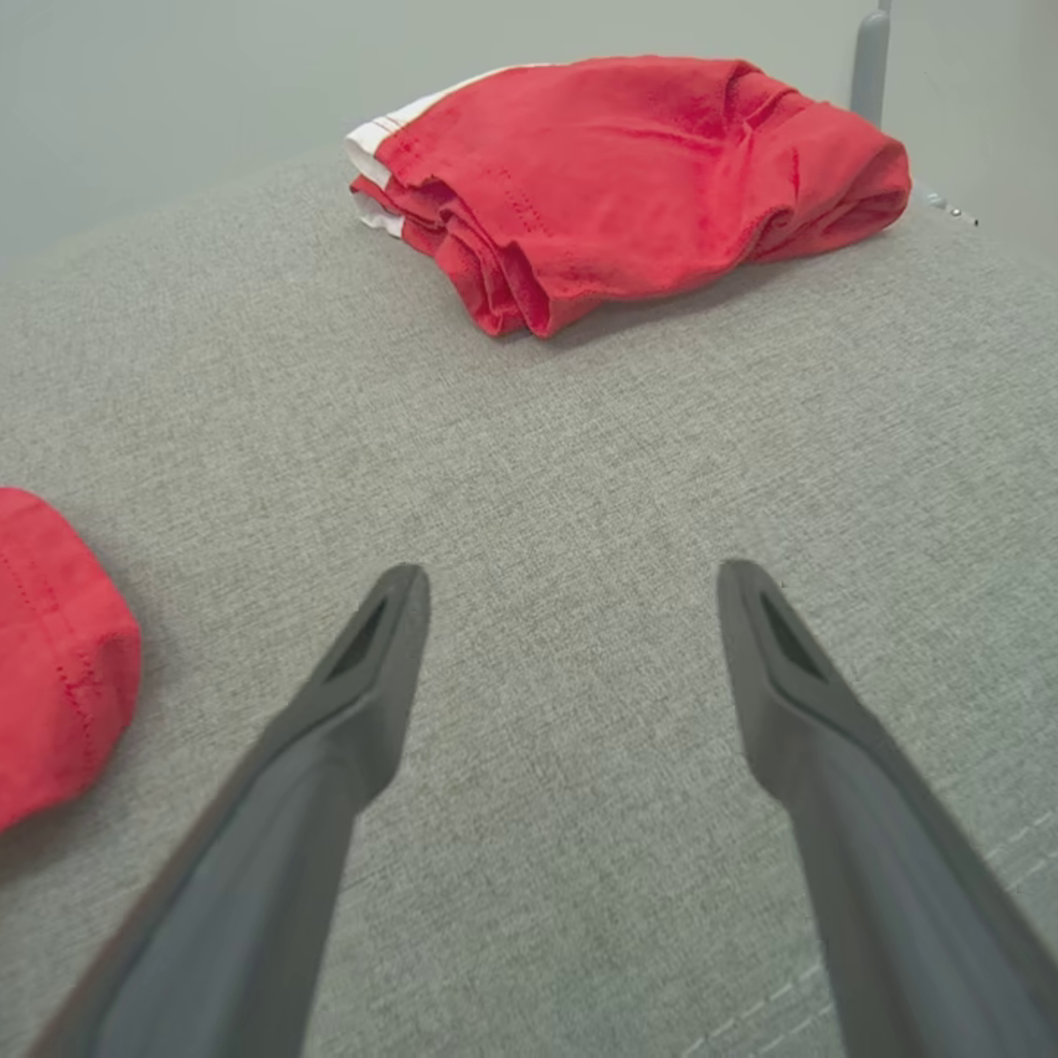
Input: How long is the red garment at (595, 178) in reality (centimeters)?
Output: 16.7 centimeters.
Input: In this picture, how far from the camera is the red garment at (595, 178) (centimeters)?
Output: 23.6 centimeters.
